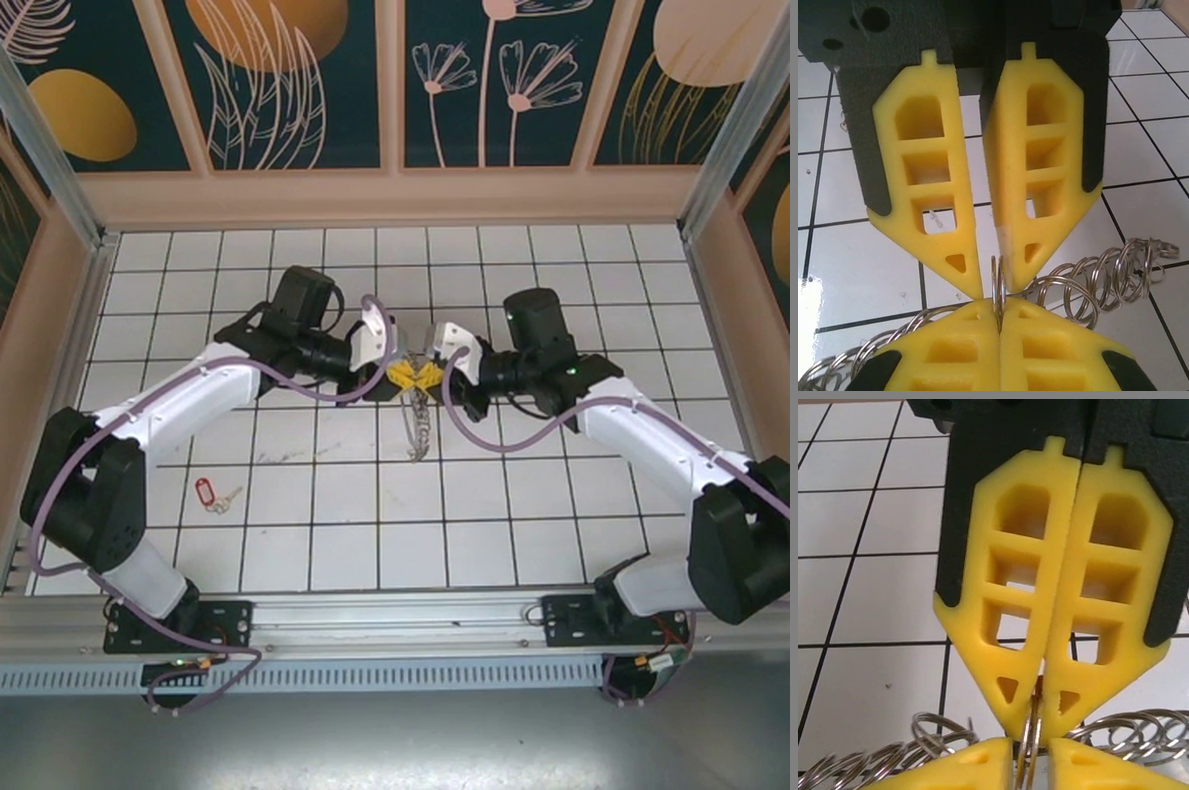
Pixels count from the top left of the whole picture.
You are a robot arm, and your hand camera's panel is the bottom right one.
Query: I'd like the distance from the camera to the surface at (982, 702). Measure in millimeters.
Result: Roughly 298 mm.
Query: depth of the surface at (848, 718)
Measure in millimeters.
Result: Depth: 300 mm.
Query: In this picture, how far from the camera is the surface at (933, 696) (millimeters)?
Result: The camera is 304 mm from the surface at (933, 696).
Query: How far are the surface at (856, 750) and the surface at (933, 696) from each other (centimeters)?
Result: ~6.3 cm
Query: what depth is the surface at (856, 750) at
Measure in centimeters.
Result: The depth is 28.4 cm.
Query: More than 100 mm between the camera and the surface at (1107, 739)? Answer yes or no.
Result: yes
